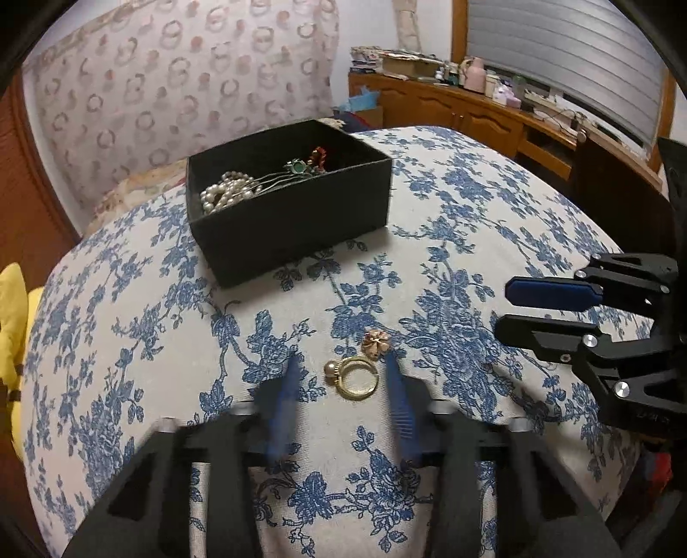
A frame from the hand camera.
Q1. How far apart are the spot at 384,215 and the spot at 245,318 in real space, point to point?
A1. 119 mm

Q2. How far away does the spot at 384,215 sit from the point where this was shot?
A2. 186 mm

Q3. Depth estimate for the spot at 445,180, please.
A3. 246 mm

Q4. Compare the spot at 245,318 with the spot at 299,492: which one is closer to the camera?
A4. The spot at 299,492

Q5. Guess how far the spot at 383,95 is from the lens.
A5. 1489 mm

Q6. If I'm looking through this camera, how far away is the spot at 218,274?
A6. 149 mm

